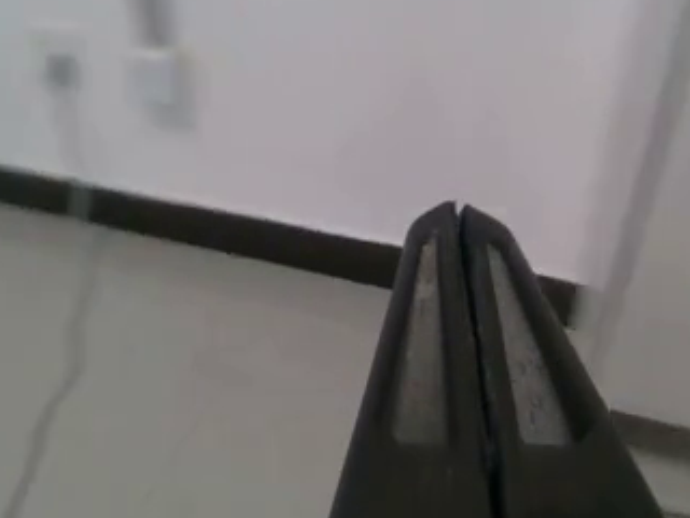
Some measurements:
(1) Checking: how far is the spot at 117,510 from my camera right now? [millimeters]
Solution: Looks like 659 millimeters.
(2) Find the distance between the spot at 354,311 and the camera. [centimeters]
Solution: That's 81.8 centimeters.
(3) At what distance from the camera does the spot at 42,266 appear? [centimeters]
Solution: That's 90.2 centimeters.
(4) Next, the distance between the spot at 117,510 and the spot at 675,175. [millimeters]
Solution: Best guess: 555 millimeters.
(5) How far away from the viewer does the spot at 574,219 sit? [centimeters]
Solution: Approximately 73.9 centimeters.
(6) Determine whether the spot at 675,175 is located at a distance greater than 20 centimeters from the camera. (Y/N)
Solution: Y
